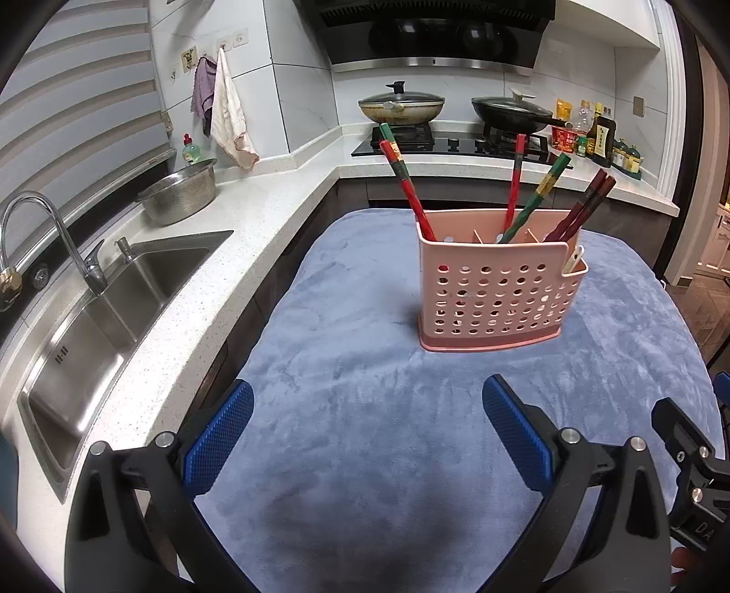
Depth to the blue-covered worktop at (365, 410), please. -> 10.2 inches
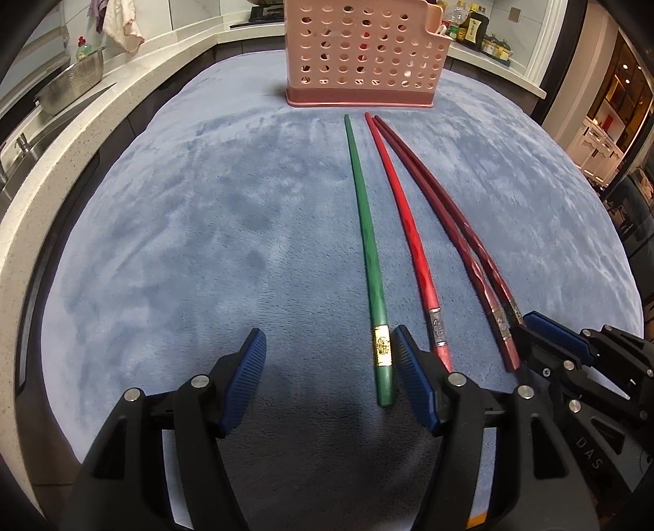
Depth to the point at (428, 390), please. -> 2.8 inches
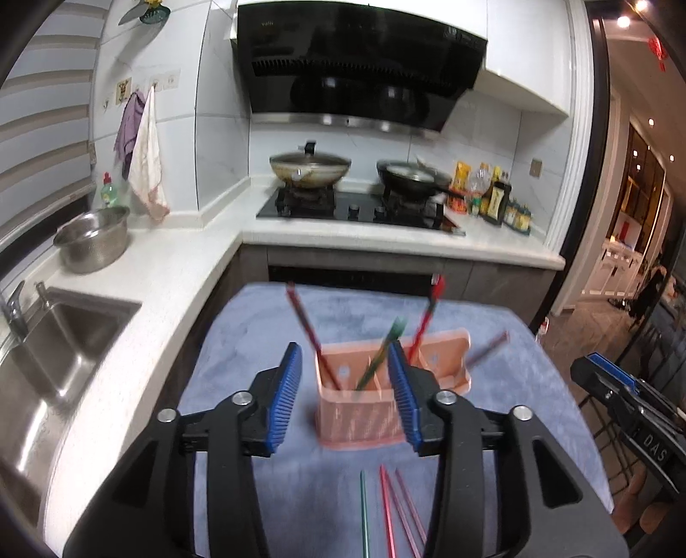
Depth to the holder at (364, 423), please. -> 10.3 inches
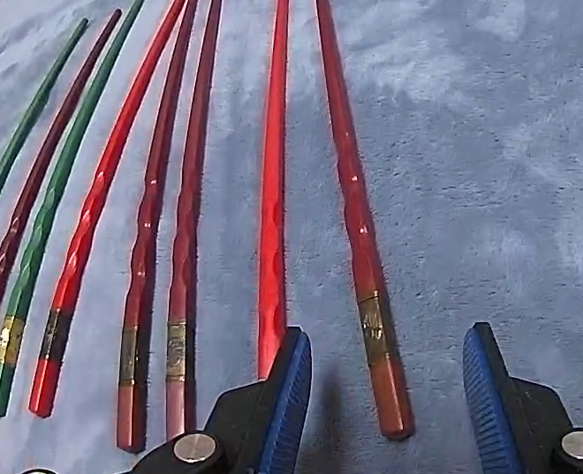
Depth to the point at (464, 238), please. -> 5.9 inches
